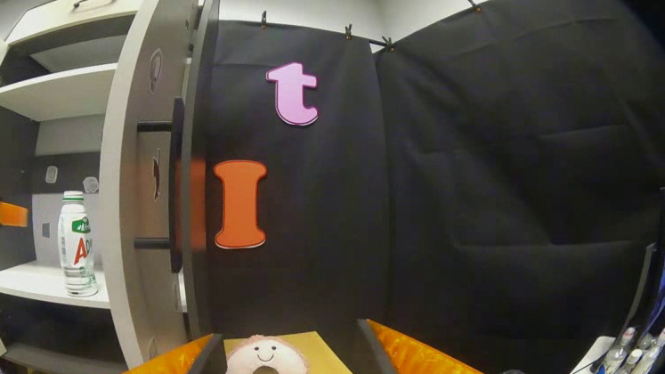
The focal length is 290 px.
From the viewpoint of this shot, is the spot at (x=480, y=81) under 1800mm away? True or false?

true

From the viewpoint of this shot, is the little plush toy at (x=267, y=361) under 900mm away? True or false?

true

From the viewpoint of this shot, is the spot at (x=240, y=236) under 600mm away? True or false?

false

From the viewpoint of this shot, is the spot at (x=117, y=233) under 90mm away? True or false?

false

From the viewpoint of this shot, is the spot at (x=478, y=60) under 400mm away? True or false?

false

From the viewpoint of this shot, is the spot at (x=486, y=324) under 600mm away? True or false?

false

